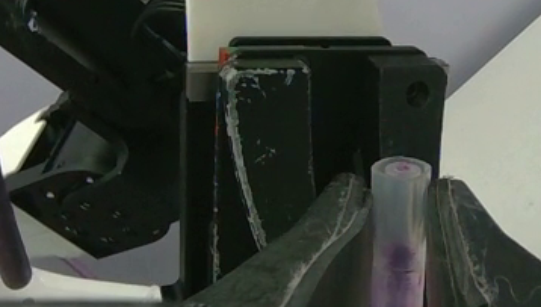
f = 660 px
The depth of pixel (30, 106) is 655 mm.
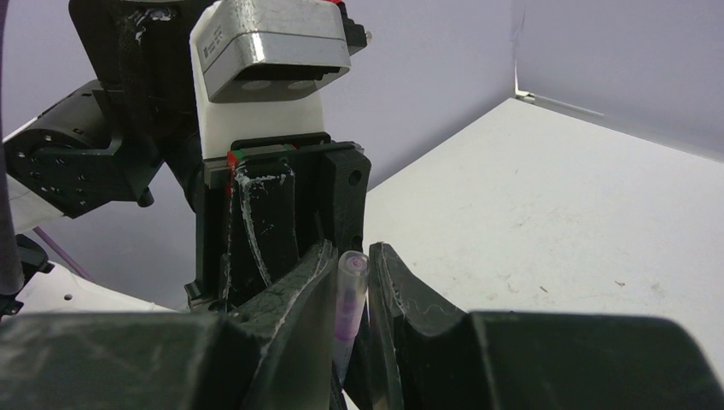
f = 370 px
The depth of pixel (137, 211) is 602 mm.
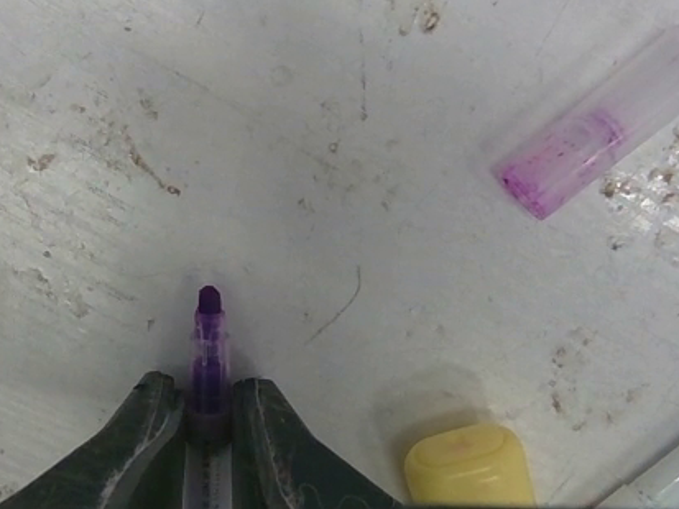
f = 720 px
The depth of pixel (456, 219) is 145 mm.
